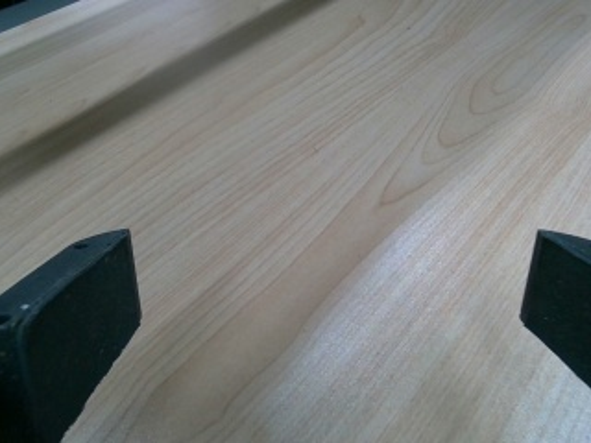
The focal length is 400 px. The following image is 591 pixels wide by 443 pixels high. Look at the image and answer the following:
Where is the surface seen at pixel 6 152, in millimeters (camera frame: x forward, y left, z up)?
(236, 173, 42)

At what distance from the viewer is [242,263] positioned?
153 millimetres

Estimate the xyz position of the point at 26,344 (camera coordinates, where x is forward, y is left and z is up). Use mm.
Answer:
(59, 41, -19)

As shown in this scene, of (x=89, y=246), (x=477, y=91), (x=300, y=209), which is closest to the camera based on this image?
(x=89, y=246)

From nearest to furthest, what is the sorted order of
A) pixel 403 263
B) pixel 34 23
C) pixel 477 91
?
1. pixel 403 263
2. pixel 477 91
3. pixel 34 23

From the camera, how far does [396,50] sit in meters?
0.250

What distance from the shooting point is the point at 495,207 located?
0.501ft

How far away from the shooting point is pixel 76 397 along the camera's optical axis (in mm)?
72

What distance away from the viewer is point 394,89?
219 millimetres

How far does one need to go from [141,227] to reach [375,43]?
19.0 centimetres

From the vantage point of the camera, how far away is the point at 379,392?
0.114m

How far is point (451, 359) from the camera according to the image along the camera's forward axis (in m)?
0.117

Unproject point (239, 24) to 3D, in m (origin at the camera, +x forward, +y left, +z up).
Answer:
(0.318, 0.045, 0.157)

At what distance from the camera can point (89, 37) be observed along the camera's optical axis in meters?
0.350

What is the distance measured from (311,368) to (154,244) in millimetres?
86

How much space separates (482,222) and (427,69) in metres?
0.118

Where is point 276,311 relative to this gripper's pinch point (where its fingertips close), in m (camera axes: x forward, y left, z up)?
(0.023, 0.014, -0.023)

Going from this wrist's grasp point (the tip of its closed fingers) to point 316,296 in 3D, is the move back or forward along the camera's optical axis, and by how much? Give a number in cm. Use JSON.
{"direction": "forward", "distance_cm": 2.5}

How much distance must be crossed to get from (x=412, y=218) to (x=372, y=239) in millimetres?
18

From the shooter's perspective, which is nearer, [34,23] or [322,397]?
[322,397]

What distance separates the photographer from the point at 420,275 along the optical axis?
13.7 centimetres

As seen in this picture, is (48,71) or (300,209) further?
(48,71)

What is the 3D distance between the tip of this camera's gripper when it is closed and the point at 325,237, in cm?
4.2

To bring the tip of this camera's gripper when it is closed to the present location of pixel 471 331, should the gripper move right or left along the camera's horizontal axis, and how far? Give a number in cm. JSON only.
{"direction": "right", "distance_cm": 4.6}

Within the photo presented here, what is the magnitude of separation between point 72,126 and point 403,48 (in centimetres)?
21.1

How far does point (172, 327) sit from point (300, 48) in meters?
0.208

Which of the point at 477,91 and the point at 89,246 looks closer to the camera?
the point at 89,246
